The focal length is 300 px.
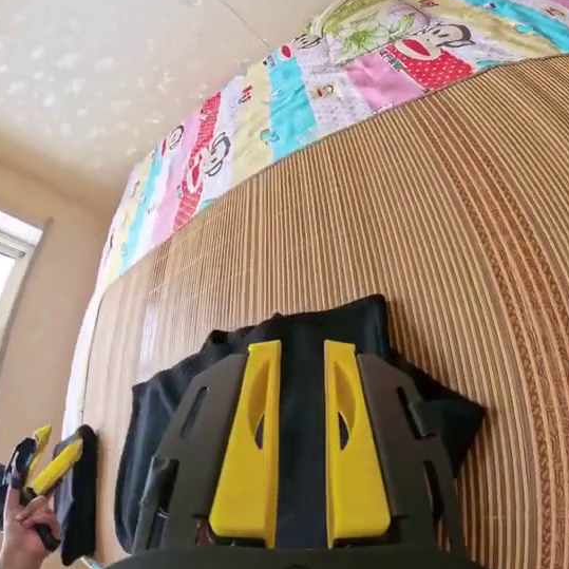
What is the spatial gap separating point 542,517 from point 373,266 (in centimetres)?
32.0

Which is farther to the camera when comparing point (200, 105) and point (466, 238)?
point (200, 105)

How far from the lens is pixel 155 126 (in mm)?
1272

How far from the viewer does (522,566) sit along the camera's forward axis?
11.9cm

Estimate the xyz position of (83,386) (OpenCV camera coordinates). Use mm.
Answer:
(-682, 306, 826)

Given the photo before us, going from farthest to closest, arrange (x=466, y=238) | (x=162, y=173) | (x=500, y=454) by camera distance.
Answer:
(x=162, y=173) → (x=466, y=238) → (x=500, y=454)

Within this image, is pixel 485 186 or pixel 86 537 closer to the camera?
pixel 485 186

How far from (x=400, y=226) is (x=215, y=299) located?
0.327 meters

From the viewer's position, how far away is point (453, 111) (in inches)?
15.30

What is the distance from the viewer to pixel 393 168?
1.341 feet

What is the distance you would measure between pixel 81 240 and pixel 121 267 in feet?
2.798

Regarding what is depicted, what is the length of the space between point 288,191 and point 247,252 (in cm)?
13.1

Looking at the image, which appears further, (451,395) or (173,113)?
(173,113)

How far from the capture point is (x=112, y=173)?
145.7 centimetres

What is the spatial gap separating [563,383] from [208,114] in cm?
128.5

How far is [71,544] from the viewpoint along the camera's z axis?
43.4 centimetres

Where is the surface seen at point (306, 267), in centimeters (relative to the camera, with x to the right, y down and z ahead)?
(3.1, -2.4, 41.9)

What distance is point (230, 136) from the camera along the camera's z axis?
2.690ft

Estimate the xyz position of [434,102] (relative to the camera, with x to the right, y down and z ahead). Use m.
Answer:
(0.237, -0.314, 0.418)

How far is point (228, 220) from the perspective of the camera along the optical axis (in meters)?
0.605

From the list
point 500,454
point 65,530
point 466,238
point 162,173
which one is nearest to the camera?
point 500,454

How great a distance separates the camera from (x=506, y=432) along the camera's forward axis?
192mm

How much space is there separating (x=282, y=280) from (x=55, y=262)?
5.073ft
